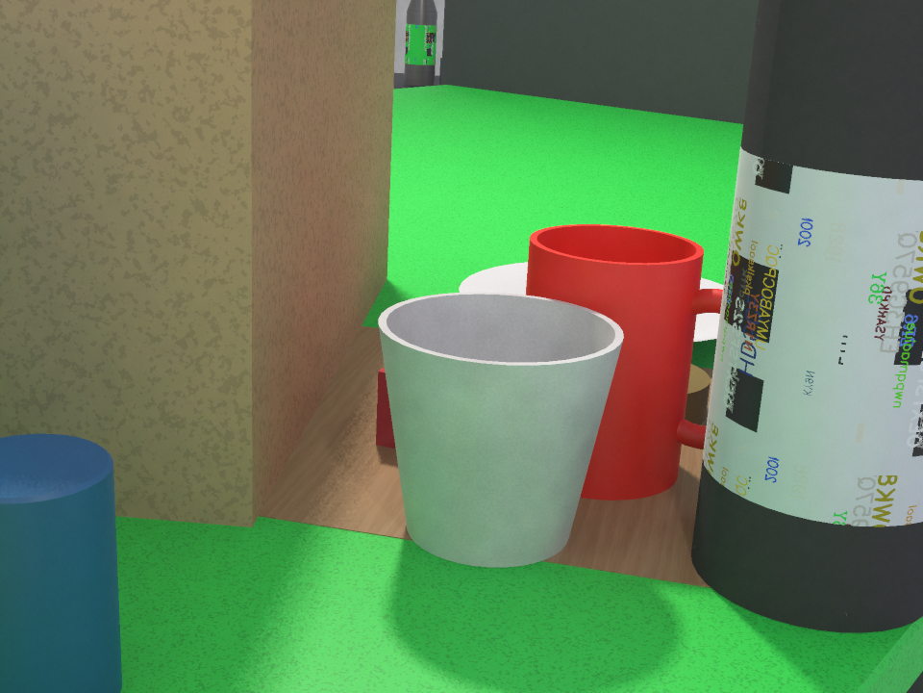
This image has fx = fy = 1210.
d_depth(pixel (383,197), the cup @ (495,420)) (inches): 14.2
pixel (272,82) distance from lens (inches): 17.5
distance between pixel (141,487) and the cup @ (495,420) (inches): 5.7
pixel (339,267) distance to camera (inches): 24.7
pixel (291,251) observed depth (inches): 19.8
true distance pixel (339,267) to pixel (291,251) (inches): 4.9
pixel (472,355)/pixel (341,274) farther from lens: pixel (341,274)
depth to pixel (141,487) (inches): 18.3
